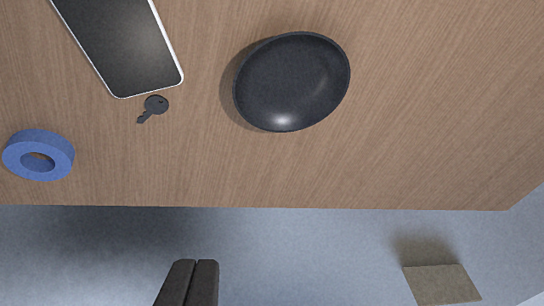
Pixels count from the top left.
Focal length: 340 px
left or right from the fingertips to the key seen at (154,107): left
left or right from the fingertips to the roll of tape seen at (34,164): left
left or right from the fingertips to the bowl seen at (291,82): right
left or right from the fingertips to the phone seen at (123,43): left
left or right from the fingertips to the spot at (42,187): left
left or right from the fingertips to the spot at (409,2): right
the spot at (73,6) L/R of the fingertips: left
